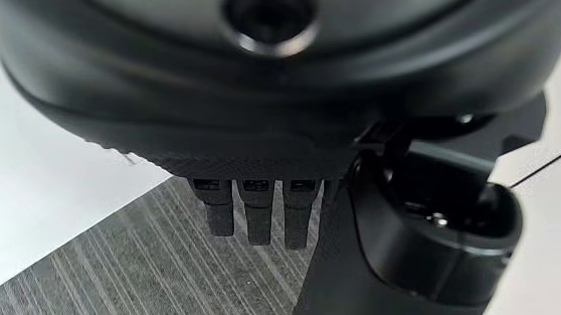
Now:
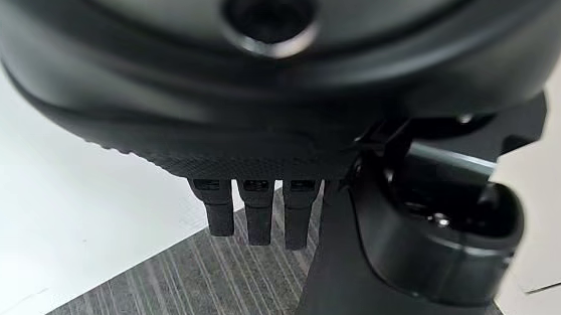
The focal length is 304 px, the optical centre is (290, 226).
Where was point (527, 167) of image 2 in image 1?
hidden
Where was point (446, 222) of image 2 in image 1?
on the gripper
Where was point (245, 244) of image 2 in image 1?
[183, 212]
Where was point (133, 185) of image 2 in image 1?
[38, 151]
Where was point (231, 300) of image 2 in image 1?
[174, 270]
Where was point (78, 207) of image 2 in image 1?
out of view
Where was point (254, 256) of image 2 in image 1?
[194, 223]
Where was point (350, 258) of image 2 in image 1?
on the gripper
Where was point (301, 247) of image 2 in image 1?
on the gripper
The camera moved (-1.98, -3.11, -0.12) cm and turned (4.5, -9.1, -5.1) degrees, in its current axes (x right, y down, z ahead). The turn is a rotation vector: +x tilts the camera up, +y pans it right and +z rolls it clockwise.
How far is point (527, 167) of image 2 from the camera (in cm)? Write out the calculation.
Same point in image 1: hidden, so can't triangulate
Depth ≈ 32.0 cm
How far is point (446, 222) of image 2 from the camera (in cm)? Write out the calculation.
Same point in image 1: it moves with the camera, so can't triangulate
Depth ≈ 5.9 cm
